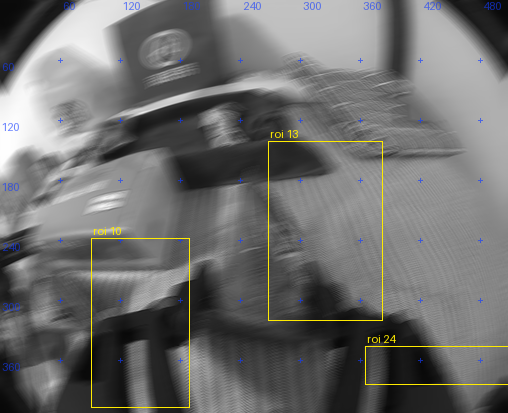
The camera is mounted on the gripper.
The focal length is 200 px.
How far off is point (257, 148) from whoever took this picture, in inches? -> 6
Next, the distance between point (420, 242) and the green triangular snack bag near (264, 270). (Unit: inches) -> 6
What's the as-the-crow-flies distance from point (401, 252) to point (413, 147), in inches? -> 6
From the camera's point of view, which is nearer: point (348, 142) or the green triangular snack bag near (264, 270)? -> green triangular snack bag near (264, 270)
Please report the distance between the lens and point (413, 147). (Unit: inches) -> 7
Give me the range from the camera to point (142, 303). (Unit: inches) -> 4
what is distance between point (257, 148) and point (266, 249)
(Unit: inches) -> 4
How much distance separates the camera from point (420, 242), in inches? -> 5
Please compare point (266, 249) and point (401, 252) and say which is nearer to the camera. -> point (266, 249)
